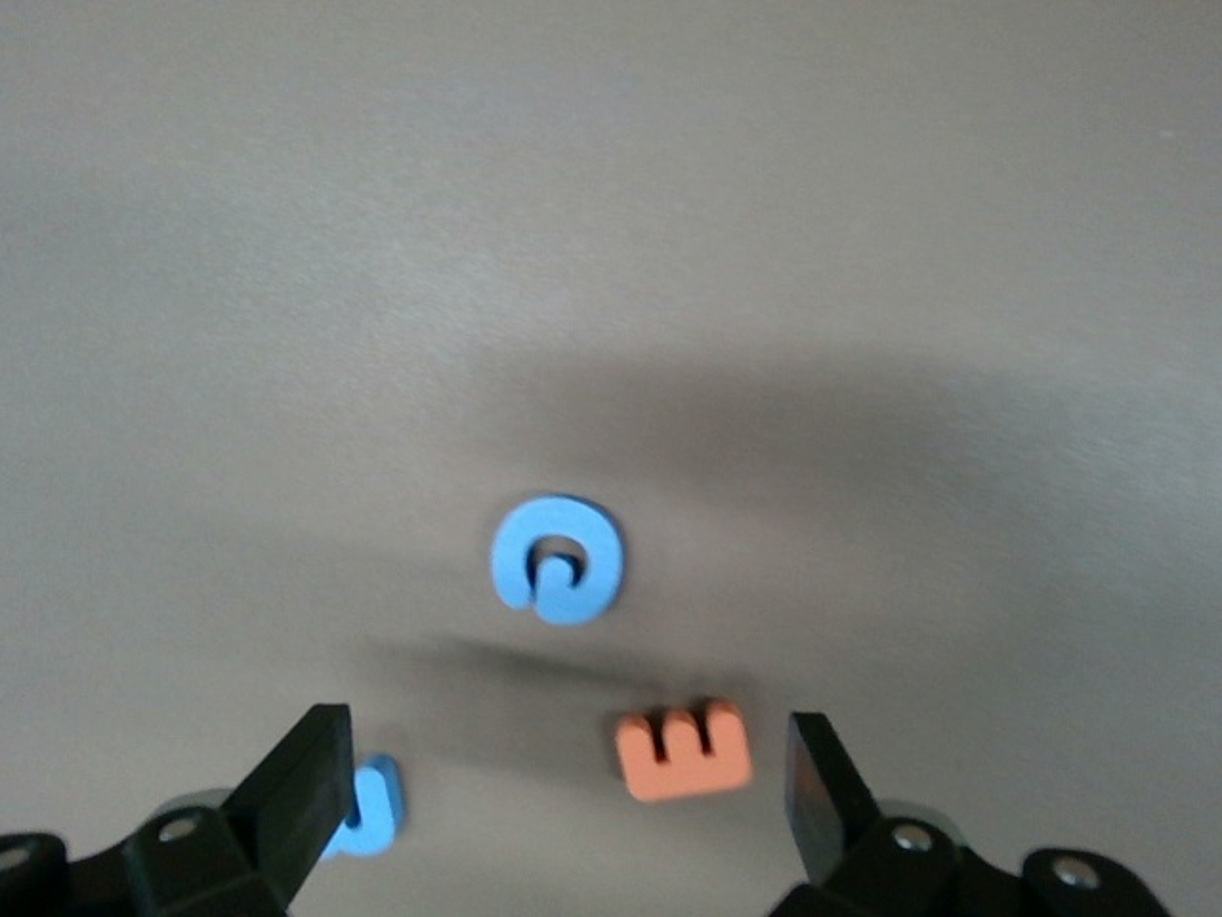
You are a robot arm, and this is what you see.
Please, the length of the orange letter @ (684, 747)? Reply in plain English.
Answer: around 3.3 centimeters
How far should the jaws open to grab the orange letter @ (684, 747)? Reply in plain English.
Answer: I'd put it at 2.3 centimeters.
What is the Euclidean distance between the round blue letter @ (558, 558) and the orange letter @ (684, 747)? Reply in plain English.
Answer: approx 5.7 centimeters
